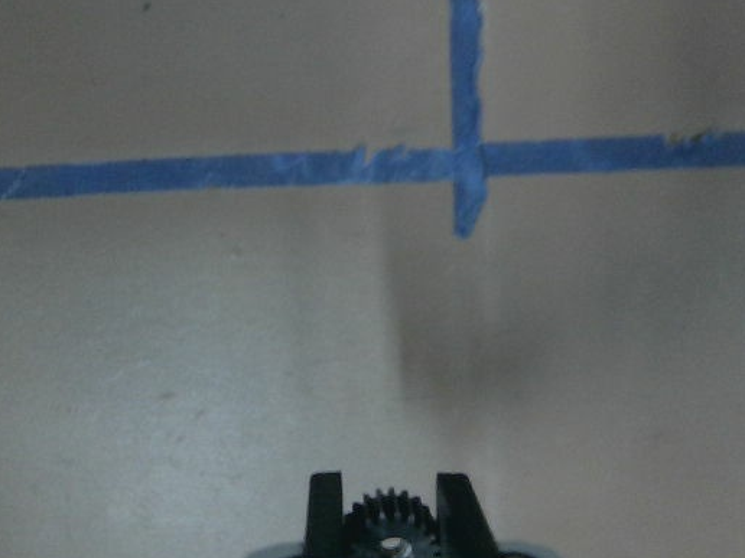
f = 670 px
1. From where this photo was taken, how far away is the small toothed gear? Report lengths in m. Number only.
0.143
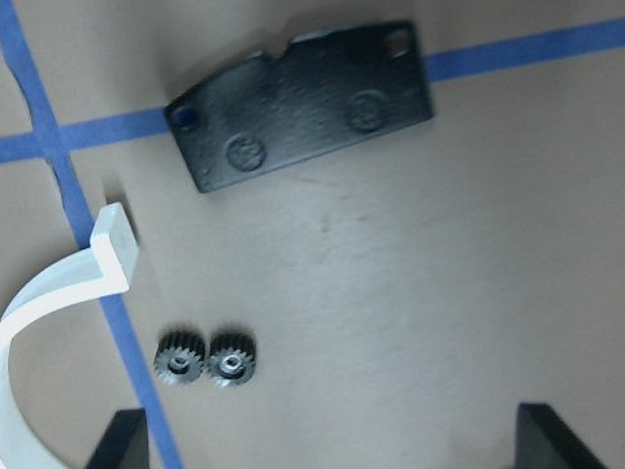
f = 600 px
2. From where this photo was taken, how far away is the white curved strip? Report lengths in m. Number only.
0.228
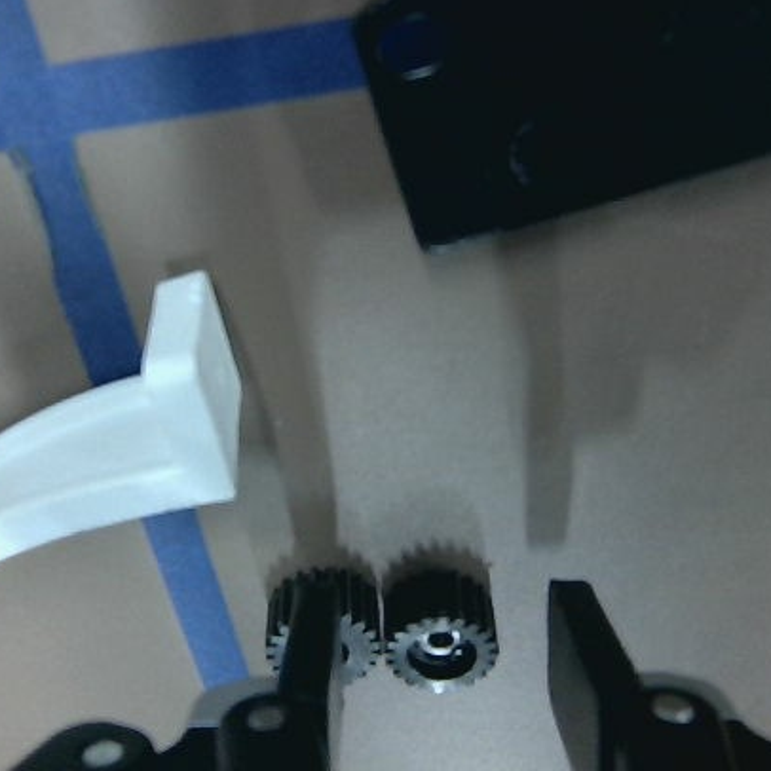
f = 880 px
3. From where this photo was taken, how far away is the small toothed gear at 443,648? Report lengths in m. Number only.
0.167
